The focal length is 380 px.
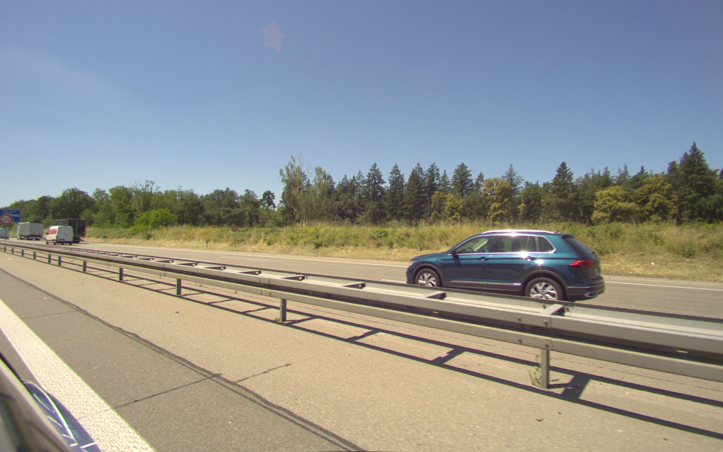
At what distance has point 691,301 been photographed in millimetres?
6120

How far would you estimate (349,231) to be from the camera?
116 ft

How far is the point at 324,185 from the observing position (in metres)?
68.3

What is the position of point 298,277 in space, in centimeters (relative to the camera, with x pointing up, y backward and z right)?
(-184, -1357, -207)

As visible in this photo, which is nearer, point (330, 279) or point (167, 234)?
point (330, 279)

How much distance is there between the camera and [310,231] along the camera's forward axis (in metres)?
38.6

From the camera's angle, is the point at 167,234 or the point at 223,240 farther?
the point at 167,234

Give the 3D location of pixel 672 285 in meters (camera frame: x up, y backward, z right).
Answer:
(-0.99, -6.30, 5.30)

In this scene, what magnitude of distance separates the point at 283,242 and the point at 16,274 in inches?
1038

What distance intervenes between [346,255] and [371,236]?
2825 millimetres

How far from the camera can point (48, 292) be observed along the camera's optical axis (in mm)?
9150

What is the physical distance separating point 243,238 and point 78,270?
3005cm

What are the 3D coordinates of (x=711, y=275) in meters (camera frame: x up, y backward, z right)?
(-0.78, -5.93, 5.61)

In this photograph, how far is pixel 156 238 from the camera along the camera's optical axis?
201ft

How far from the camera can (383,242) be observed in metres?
31.1

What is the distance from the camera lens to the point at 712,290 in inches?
234

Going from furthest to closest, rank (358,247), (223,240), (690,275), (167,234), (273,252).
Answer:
(167,234) > (223,240) > (273,252) > (358,247) > (690,275)

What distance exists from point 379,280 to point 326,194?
187ft

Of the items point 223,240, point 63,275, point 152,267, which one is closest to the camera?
point 152,267

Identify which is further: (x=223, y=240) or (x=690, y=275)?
(x=223, y=240)

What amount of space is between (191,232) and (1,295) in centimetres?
5017

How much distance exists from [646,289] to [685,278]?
548 mm

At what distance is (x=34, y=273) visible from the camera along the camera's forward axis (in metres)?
13.5
